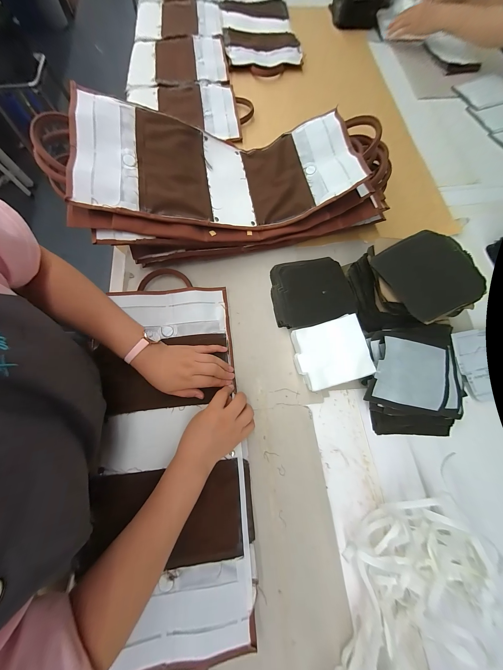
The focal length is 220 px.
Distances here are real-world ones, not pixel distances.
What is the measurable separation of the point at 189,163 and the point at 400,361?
20.74 inches

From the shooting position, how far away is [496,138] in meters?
0.617

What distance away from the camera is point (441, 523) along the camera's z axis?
28.4 centimetres

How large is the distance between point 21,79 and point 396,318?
6.716 feet

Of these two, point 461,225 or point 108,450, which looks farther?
point 461,225

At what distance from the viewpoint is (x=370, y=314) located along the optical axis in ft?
1.302

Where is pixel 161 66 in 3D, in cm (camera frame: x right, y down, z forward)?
(-31.3, -93.1, 75.0)

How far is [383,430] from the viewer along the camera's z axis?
0.375 meters

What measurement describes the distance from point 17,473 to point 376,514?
0.424 meters

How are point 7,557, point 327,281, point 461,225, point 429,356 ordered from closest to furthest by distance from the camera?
point 7,557, point 429,356, point 327,281, point 461,225

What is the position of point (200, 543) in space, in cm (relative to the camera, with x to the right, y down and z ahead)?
(-7.3, 29.9, 30.9)

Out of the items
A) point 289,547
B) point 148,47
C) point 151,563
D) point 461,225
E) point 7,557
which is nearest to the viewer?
point 7,557

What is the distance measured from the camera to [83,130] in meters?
0.369

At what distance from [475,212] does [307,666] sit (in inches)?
35.94

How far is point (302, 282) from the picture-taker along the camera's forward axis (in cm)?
43.2

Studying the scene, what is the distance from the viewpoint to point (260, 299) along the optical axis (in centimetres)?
44.3

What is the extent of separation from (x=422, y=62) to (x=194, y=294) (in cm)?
115.9

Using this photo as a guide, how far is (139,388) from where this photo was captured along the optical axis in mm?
367

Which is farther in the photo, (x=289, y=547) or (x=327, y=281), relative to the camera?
(x=327, y=281)

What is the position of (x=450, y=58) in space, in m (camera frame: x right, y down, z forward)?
(0.653, -0.910, 0.711)

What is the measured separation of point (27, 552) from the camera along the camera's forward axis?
0.151 meters

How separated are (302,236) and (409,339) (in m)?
0.278

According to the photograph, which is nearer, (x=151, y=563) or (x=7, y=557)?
(x=7, y=557)
